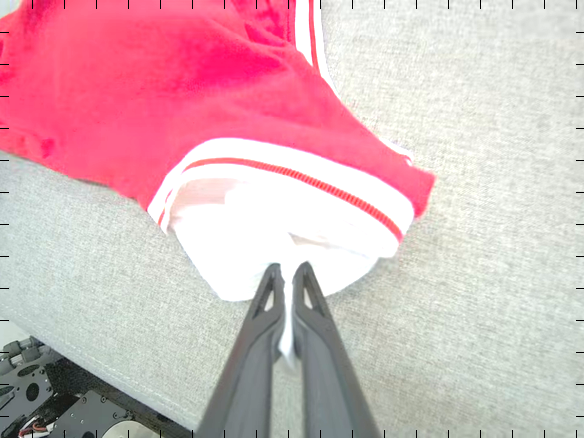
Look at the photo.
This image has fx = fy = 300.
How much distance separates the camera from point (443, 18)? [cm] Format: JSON {"value_cm": 19}
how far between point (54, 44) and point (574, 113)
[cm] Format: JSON {"value_cm": 32}
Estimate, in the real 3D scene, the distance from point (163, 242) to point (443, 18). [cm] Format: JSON {"value_cm": 22}
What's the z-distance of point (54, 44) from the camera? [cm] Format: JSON {"value_cm": 21}
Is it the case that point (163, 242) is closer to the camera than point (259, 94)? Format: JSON {"value": false}
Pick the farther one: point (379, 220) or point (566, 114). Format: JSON {"value": "point (566, 114)"}
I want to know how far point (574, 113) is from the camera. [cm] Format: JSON {"value_cm": 15}
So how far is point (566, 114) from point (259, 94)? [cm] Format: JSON {"value_cm": 15}
